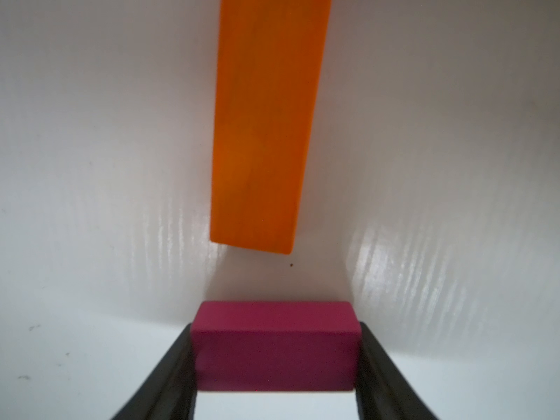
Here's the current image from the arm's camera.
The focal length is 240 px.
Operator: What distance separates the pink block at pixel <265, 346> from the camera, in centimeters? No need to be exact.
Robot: Maybe 8 cm.
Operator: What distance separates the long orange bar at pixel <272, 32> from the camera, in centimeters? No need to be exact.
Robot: Maybe 7 cm.
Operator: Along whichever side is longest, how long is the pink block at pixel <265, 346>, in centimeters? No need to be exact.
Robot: It measures roughly 6 cm.
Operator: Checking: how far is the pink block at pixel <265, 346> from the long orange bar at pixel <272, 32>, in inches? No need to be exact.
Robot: That's roughly 4 in.
